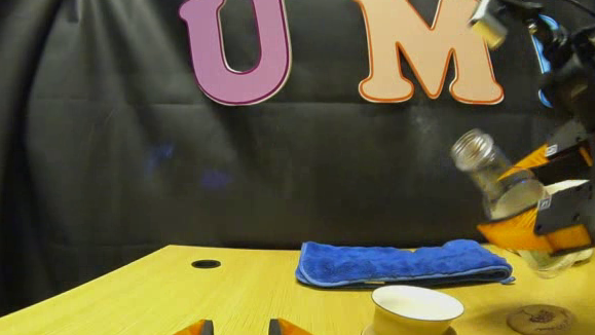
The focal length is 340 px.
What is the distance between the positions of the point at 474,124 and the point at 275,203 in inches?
18.26

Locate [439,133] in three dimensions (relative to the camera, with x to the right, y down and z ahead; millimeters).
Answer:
(293, -80, 627)

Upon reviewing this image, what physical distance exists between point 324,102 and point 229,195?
0.292 metres

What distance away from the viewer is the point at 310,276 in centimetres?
44.7

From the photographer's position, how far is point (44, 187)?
0.518 metres

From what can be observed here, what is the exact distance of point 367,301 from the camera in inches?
15.17

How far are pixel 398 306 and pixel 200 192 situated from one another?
52.6 centimetres

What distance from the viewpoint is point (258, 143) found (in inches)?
26.10

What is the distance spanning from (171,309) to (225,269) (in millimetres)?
192

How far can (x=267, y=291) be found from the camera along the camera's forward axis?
42.4 cm

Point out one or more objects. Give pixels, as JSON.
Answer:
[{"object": "water bottle", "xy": [497, 177]}]

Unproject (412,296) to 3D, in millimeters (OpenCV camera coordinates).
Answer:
(112, 133, 272)

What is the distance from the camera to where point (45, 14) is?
505 mm

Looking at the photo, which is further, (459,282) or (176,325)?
(459,282)

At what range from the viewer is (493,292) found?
37.0cm

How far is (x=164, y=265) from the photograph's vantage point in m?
0.518

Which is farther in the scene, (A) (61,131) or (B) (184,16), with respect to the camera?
(B) (184,16)

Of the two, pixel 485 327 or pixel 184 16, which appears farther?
pixel 184 16
